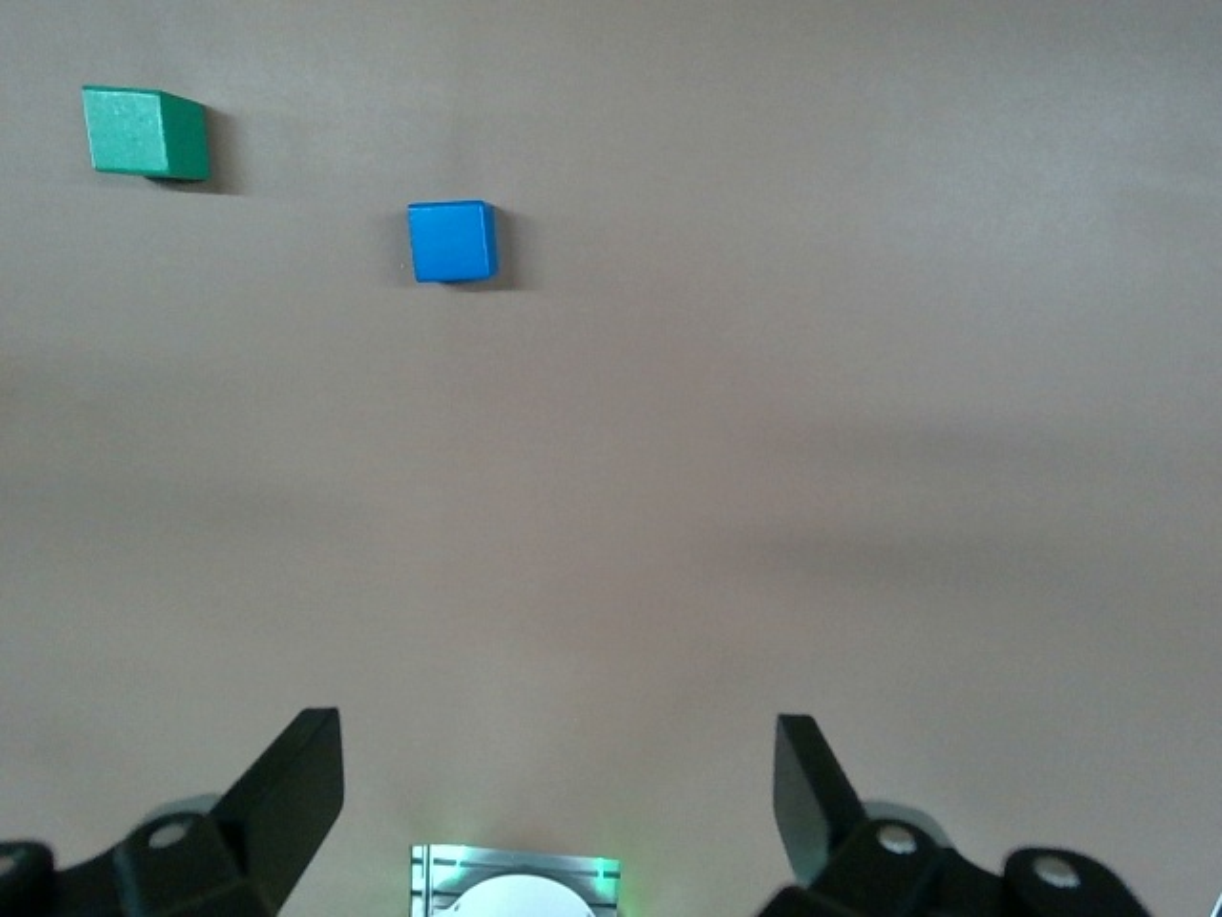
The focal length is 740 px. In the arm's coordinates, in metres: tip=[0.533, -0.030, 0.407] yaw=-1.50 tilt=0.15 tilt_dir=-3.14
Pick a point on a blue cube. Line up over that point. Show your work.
Blue cube: pixel (451, 234)
Spot straight below the gripper: (600, 396)
Error right in the image ≈ -0.094 m
Error up in the image ≈ 0.119 m
Image right, in the arm's axes = (cos(yaw), sin(yaw)) = (cos(-1.50), sin(-1.50)) = (0.071, -0.997)
Image up, in the arm's axes = (-sin(yaw), cos(yaw)) = (0.997, 0.071)
Move = error right * image right + error up * image up = -0.094 * (0.071, -0.997) + 0.119 * (0.997, 0.071) = (0.112, 0.102) m
Goal = tip + move = (0.533, -0.030) + (0.112, 0.102) = (0.645, 0.072) m
Distance to move = sqrt(0.112^2 + 0.102^2) = 0.151 m
Already lined up (within 0.02 m)? 0.151 >= 0.02, so no
